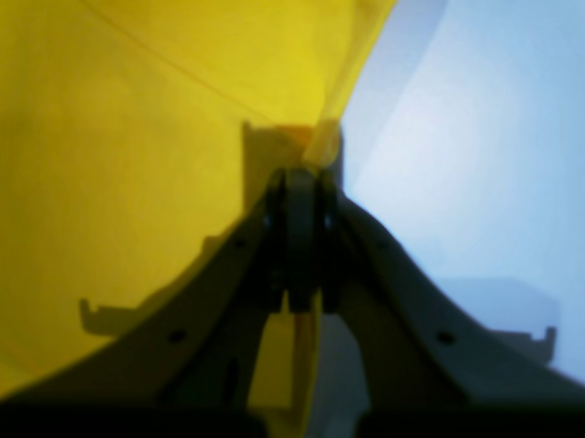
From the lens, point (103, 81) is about 5.5 inches away.
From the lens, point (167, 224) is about 5.7 inches away.
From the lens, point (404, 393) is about 2.5 inches away.
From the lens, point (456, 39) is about 5.1 inches away.
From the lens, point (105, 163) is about 5.7 inches away.
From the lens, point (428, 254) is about 5.5 inches away.
